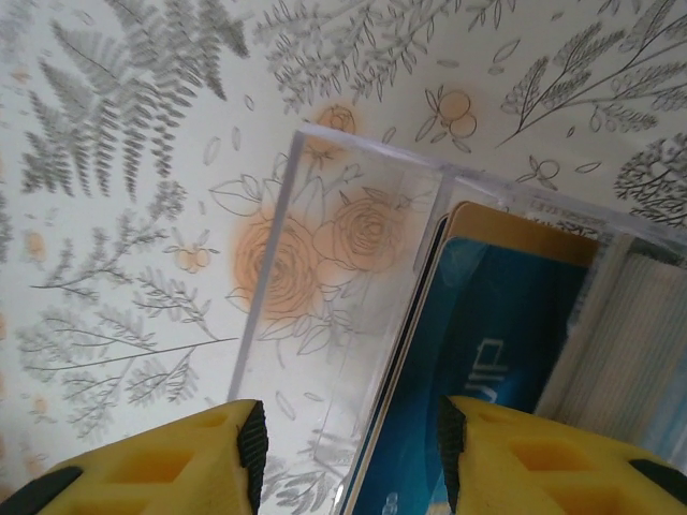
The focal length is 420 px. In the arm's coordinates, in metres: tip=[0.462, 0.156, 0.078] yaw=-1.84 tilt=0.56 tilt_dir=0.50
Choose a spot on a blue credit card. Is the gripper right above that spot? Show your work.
Blue credit card: pixel (487, 340)
Going straight down, the gripper lands at: (418, 348)
Gap right in the image: about 0.027 m
Gap up in the image: about 0.017 m
Image right, in the arm's axes = (cos(yaw), sin(yaw)) = (cos(-1.84), sin(-1.84)) = (-0.266, -0.964)
Image up, in the arm's axes = (-sin(yaw), cos(yaw)) = (0.964, -0.266)
Move = gap right * image right + gap up * image up = 0.027 * (-0.266, -0.964) + 0.017 * (0.964, -0.266) = (0.009, -0.031) m
Target = tip + move = (0.462, 0.156) + (0.009, -0.031) = (0.471, 0.125) m
Length of the move = sqrt(0.009^2 + (-0.031)^2) = 0.032 m
Lined up (within 0.02 m)? 0.032 >= 0.02, so no
